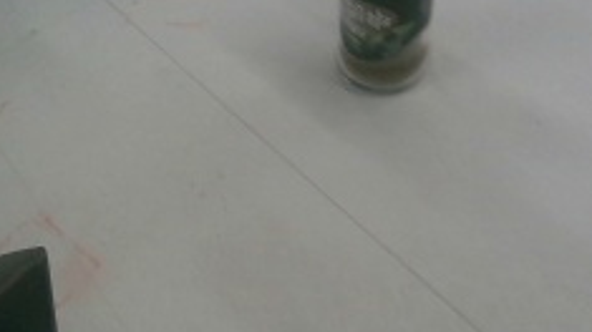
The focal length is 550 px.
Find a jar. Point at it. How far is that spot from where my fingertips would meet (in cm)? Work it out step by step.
Where the fingertips would meet: pixel (319, 265), depth ≈ 11.2 cm
Jar: pixel (389, 8), depth ≈ 20.2 cm
Forward = object depth − fingertip depth = 20.2 − 11.2 = 9.0 cm
Right of the fingertips ≈ 3.3 cm
Down from the fingertips ≈ -9.0 cm
Total distance = √(forward² + right² + down²) = √(9.0² + 3.3² + (-9.0)²) = 13.1 cm
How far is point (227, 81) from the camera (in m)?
0.259
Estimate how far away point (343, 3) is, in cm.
21.7
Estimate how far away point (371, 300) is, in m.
0.195
